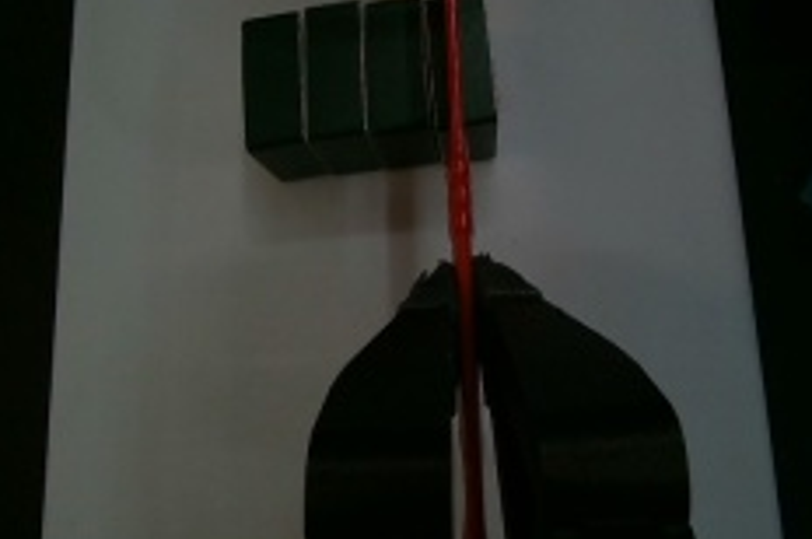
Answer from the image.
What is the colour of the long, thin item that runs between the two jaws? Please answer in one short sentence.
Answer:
The long, thin item is red.
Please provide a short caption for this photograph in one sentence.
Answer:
A dark gripper closes around a thin strand near a segmented block on a pale surface.
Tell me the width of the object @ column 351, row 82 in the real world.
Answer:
roughly 0.8 inches
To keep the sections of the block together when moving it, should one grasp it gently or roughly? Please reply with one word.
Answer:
Gently
